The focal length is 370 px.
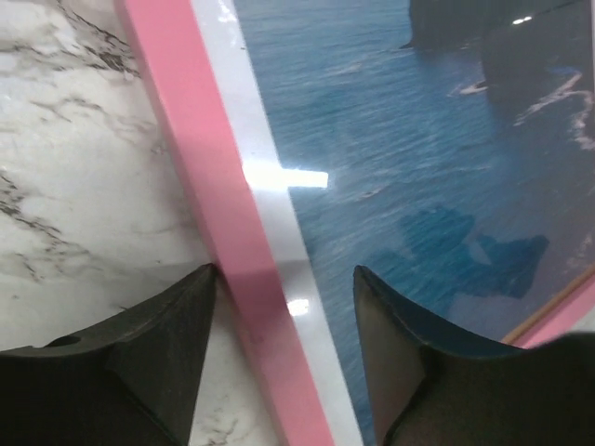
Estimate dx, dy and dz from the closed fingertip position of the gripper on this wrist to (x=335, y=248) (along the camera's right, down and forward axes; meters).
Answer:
(0.023, -0.009, 0.020)

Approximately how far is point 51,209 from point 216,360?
8.8 centimetres

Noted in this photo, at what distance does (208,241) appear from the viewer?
143 millimetres

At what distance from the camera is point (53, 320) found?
12.8cm

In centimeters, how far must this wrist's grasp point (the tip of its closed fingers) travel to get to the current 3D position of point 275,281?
0.5

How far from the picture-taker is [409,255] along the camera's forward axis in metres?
0.194

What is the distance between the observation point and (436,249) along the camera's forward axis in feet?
0.667

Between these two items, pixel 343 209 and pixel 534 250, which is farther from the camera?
pixel 534 250

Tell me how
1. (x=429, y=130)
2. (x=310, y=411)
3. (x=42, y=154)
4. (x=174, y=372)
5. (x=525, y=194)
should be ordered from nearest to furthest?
1. (x=174, y=372)
2. (x=42, y=154)
3. (x=310, y=411)
4. (x=429, y=130)
5. (x=525, y=194)

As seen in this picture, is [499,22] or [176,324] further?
[499,22]

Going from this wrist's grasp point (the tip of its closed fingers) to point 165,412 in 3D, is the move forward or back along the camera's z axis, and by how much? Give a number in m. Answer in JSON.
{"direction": "back", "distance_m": 0.057}

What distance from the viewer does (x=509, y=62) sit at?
0.214m

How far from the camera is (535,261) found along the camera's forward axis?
25.3 centimetres

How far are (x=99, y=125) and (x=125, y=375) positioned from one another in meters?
0.093

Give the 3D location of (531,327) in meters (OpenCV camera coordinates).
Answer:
(0.165, 0.072, 0.259)

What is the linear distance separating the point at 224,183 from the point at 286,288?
55mm

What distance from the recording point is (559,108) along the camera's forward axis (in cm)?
24.5

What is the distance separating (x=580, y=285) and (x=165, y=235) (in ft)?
1.027

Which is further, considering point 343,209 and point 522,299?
point 522,299

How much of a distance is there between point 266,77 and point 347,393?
0.516ft

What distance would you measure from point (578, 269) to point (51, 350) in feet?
1.127

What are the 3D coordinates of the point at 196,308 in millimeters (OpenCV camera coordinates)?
(-34, 27, 119)

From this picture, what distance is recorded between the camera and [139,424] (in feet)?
0.257

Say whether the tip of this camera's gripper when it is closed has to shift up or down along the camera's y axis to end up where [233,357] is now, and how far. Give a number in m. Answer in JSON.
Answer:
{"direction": "down", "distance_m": 0.040}

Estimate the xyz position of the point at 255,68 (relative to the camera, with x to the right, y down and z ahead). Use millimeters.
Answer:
(-18, -61, 140)

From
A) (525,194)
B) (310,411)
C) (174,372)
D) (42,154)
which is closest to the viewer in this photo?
(174,372)

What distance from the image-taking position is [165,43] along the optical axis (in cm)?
11.9
